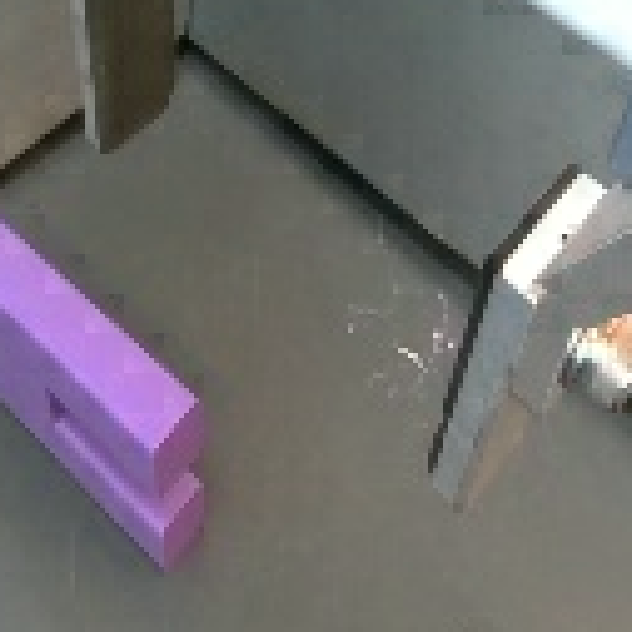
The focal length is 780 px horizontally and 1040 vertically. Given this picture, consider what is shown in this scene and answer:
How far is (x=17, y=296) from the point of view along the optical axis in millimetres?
239

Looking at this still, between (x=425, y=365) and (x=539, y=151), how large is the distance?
7.8 cm

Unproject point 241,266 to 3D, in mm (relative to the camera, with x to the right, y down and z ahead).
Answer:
(-32, -15, 329)

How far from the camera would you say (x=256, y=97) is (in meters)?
0.390

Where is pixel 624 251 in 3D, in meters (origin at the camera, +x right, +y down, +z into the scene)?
(0.038, -0.006, 0.103)

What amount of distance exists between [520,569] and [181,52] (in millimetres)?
255

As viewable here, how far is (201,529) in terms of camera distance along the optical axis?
0.259 metres

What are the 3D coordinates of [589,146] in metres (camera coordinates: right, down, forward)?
(0.103, -0.047, 0.314)

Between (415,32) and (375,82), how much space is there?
2.2 centimetres

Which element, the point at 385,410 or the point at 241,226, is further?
the point at 241,226

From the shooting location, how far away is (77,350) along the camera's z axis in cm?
22.9

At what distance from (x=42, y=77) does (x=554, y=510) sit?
0.256 meters

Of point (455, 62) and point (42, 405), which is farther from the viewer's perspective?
point (455, 62)

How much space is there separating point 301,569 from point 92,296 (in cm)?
12.5

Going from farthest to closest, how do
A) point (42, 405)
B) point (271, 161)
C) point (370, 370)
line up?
point (271, 161) > point (370, 370) > point (42, 405)

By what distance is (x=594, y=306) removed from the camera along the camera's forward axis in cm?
10.8

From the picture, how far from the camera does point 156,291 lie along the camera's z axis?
317mm

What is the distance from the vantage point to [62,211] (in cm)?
33.8

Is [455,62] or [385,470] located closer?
[385,470]

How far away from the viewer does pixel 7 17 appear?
1.115 ft

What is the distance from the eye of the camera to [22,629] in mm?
235

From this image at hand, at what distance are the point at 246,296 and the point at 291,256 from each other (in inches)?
1.01

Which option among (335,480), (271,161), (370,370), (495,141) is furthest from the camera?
(271,161)
